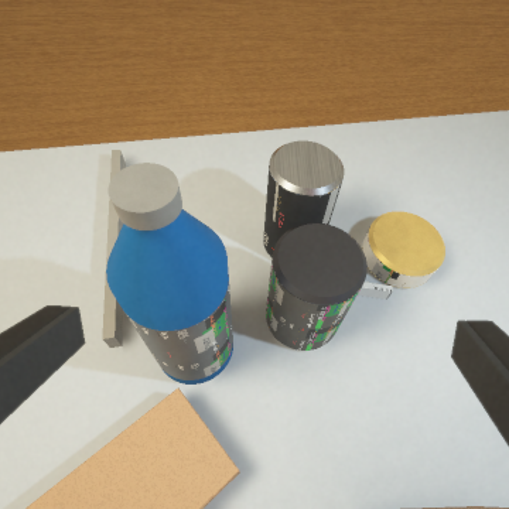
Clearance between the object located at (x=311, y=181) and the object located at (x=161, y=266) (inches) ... 3.3 inches
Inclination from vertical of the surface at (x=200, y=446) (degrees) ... 90°
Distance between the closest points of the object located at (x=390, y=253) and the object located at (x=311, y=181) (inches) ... 1.8 inches
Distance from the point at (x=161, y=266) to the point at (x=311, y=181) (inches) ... 6.3 inches
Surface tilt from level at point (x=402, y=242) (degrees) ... 0°
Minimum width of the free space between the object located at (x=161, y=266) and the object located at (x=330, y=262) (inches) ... 1.4 inches
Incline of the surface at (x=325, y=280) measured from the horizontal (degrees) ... 0°
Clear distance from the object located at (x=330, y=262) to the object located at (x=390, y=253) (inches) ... 2.2 inches
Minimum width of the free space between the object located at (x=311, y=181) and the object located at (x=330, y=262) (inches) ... 0.7 inches
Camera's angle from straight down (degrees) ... 33°
